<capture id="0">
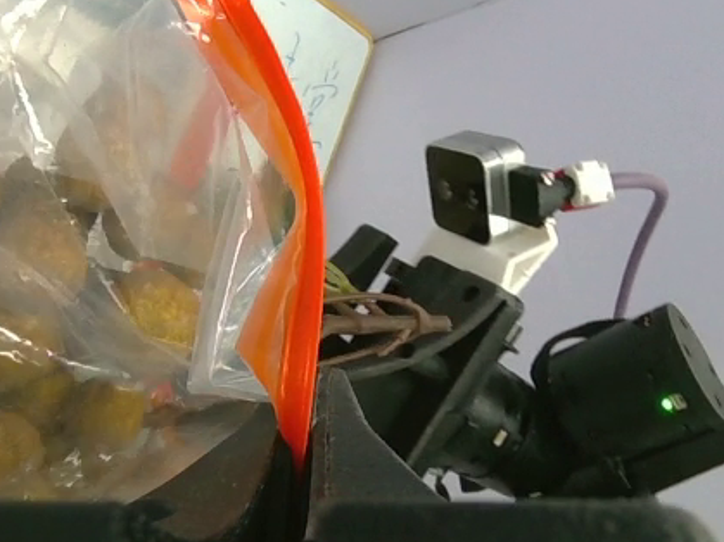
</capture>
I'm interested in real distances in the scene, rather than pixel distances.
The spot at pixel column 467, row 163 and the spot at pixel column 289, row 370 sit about 20.5 centimetres from each other.
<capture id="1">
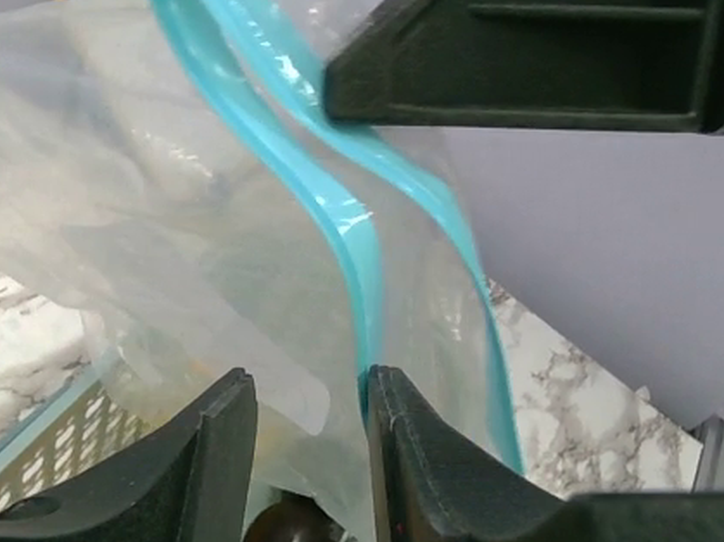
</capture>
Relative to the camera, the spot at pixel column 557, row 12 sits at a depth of 14.2 centimetres.
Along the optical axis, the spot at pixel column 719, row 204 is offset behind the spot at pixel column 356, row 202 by 52.6 centimetres.
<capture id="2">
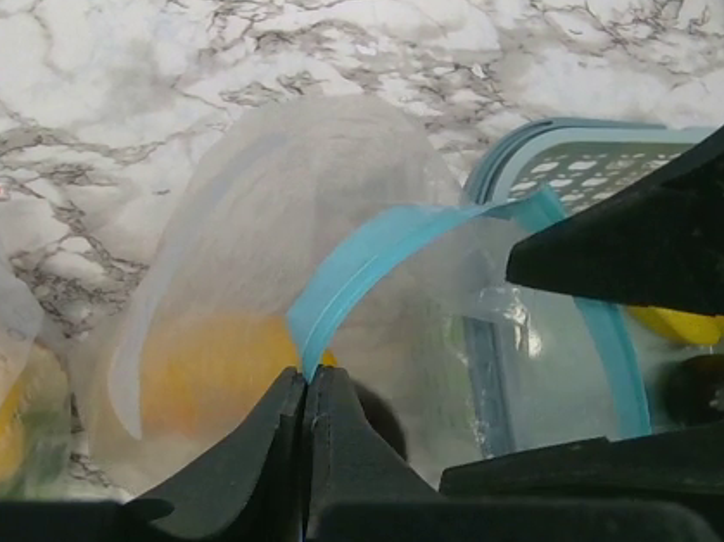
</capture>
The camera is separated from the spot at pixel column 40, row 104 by 42.4 centimetres.
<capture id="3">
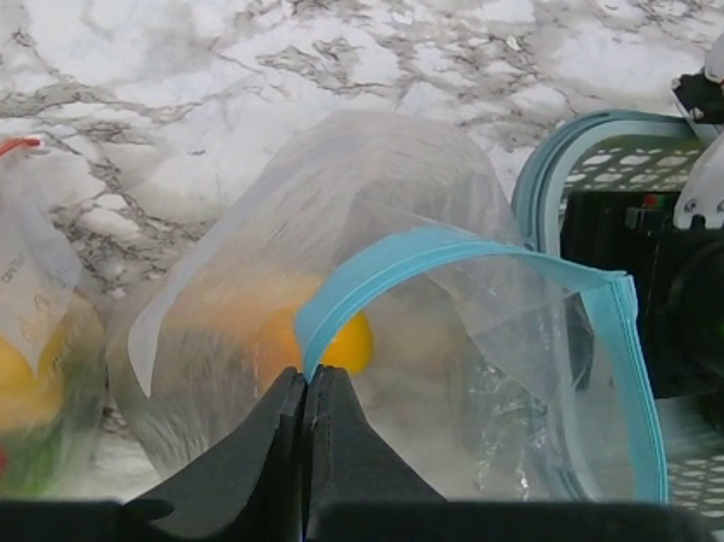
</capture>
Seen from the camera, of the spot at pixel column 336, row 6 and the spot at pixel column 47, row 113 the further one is the spot at pixel column 336, row 6.
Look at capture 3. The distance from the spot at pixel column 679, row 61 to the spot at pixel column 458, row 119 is 20.3 centimetres.
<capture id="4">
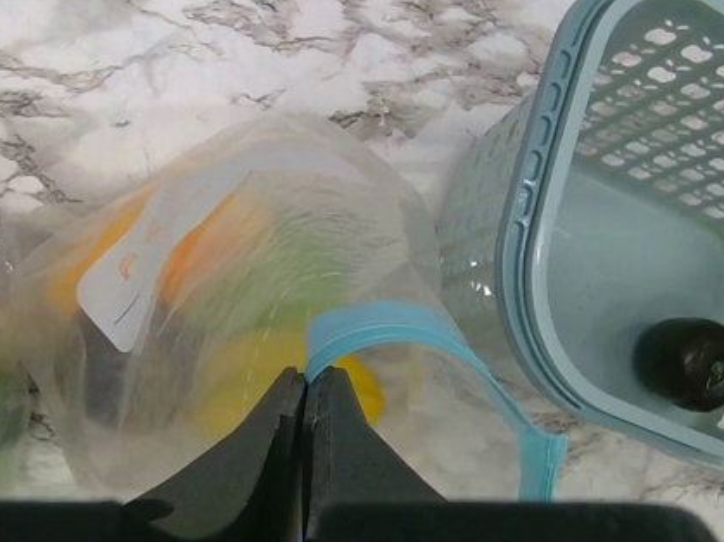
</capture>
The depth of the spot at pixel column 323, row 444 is 9.7 centimetres.
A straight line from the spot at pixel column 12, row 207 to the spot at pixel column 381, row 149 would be 21.9 centimetres long.
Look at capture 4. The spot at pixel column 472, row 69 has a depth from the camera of 46.0 centimetres.
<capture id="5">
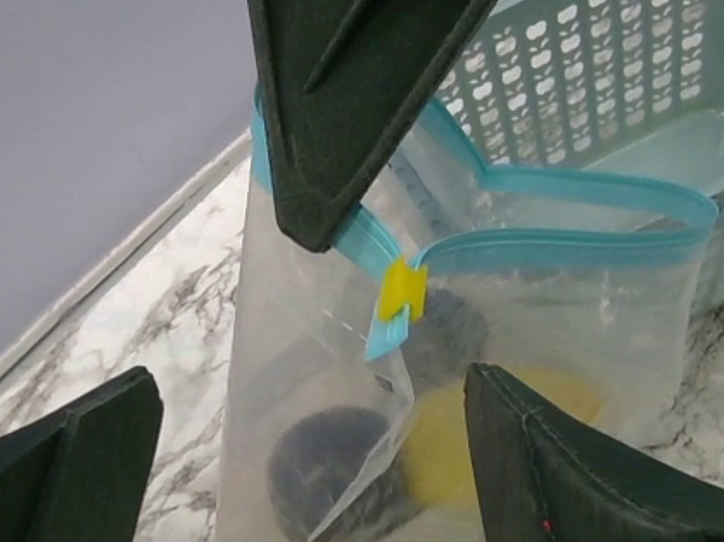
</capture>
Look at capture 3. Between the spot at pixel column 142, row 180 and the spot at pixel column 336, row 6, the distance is 18.5 centimetres.
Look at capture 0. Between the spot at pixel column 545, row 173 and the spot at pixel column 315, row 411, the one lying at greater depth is the spot at pixel column 545, row 173.
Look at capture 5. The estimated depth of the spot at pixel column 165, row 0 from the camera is 60.4 centimetres.
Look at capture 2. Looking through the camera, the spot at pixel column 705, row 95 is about 56.4 centimetres away.
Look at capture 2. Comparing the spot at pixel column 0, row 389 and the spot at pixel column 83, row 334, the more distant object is the spot at pixel column 83, row 334.
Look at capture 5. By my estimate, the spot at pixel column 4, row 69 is 53.7 centimetres from the camera.
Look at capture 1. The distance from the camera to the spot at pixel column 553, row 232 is 77.5 centimetres.
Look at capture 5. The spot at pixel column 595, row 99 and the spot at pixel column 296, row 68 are 40.1 centimetres apart.
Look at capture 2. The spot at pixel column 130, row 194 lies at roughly 42.7 centimetres from the camera.
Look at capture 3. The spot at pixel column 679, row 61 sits 54.9 centimetres from the camera.
